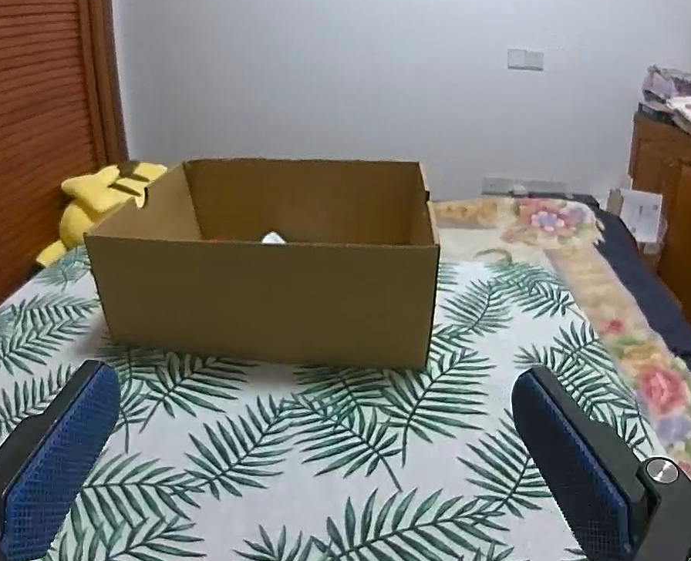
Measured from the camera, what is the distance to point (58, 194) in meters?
1.058

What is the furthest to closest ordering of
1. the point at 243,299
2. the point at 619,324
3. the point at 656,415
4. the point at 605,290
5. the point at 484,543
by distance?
the point at 605,290
the point at 619,324
the point at 656,415
the point at 243,299
the point at 484,543

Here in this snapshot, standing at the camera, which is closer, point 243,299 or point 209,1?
point 243,299

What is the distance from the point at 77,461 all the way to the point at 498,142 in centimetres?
223.2

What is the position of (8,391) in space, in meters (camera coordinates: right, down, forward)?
(-0.314, 0.115, 0.359)

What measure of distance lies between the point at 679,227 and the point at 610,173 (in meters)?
0.591

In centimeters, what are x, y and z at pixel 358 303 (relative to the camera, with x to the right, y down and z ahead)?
(1.1, 1.8, 38.1)

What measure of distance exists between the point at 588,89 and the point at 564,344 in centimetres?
195.0

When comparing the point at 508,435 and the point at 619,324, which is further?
the point at 619,324

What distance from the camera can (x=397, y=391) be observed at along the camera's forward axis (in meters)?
0.392

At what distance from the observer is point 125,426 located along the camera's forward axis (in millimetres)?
345

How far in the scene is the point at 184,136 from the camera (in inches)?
86.47

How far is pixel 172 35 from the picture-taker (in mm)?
1935

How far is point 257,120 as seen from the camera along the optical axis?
6.974 feet

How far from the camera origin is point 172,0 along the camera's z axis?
1.846 m

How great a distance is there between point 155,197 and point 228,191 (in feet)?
0.361

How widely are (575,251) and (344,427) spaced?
1056mm

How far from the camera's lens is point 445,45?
73.61 inches

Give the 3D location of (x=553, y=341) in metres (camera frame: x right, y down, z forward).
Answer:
(0.208, 0.065, 0.442)

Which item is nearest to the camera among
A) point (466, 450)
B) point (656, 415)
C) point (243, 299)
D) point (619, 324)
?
point (466, 450)

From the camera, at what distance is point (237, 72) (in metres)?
2.011

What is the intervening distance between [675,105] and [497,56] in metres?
0.826

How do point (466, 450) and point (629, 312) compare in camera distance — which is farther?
point (629, 312)
